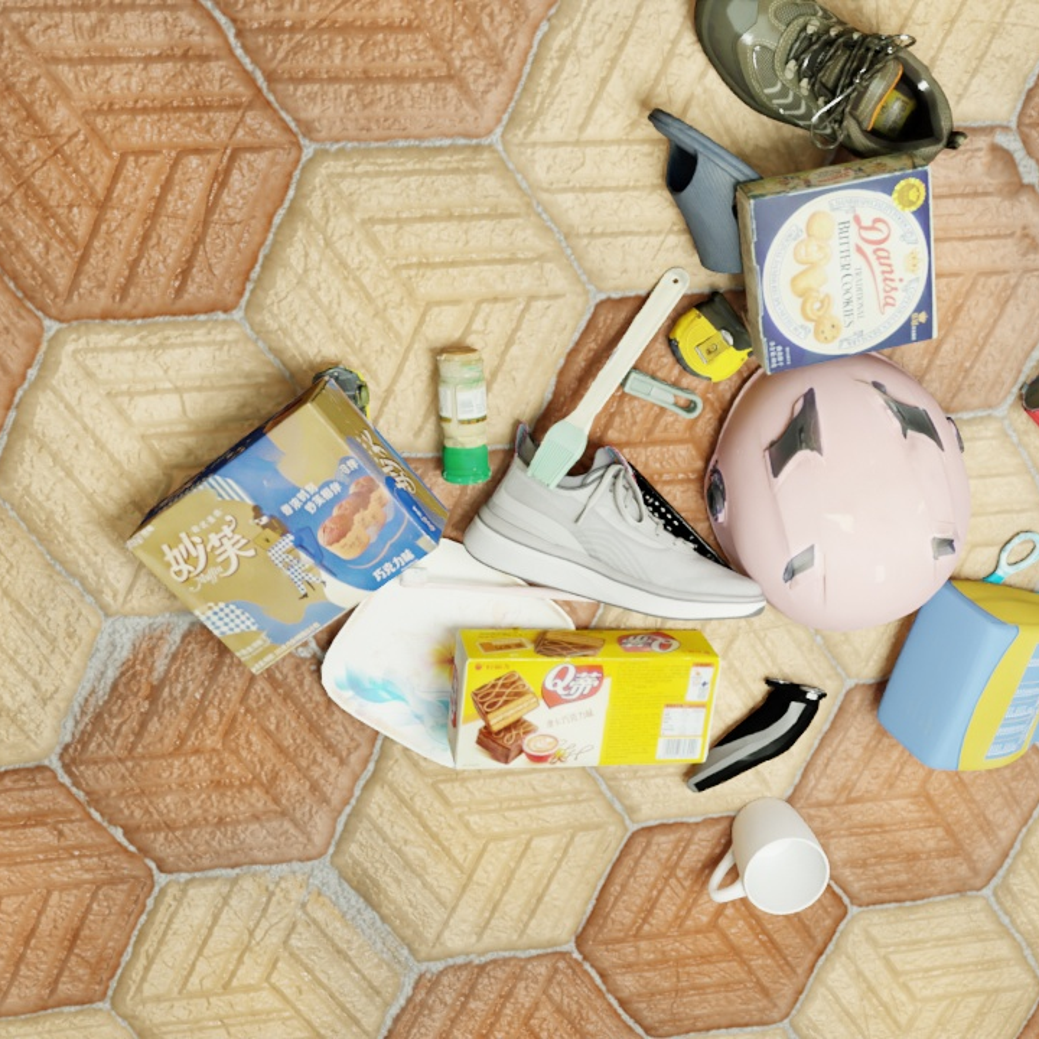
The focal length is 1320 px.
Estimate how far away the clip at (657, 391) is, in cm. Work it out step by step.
Opposite edges: (625, 378), (702, 411)
Real span parallel to the image plane ≈ 7.2 cm
Apparent span = √((702 - 625)² + (411 - 378)²) = 84 px
Distance = focal length · real span / apparent span = 1320 · 7.2 / 84 = 113.1 cm
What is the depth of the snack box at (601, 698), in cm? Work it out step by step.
Opposite edges: (454, 698), (714, 698)
Real span parallel to the image plane ≈ 23.1 cm
Apparent span = 714 - 454 = 260 px
Distance = focal length · real span / apparent span = 1320 · 23.1 / 260 = 117.3 cm
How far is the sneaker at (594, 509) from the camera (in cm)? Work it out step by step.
Opposite edges: (470, 520), (764, 604)
Real span parallel to the image plane ≈ 25.9 cm
Apparent span = √((764 - 470)² + (604 - 520)²) = 306 px
Distance = focal length · real span / apparent span = 1320 · 25.9 / 306 = 111.7 cm
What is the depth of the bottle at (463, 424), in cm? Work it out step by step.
Opposite edges: (460, 346), (467, 484)
Real span parallel to the image plane ≈ 11.6 cm
Apparent span = √((467 - 460)² + (484 - 346)²) = 138 px
Distance = focal length · real span / apparent span = 1320 · 11.6 / 138 = 111.0 cm
